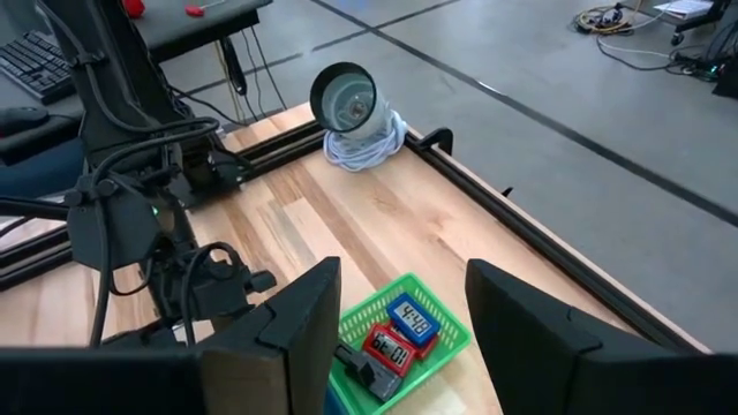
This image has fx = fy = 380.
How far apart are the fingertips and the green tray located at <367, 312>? 0.367 m
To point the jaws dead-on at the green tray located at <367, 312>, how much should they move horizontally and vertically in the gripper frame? 0.015 m left and 0.224 m down
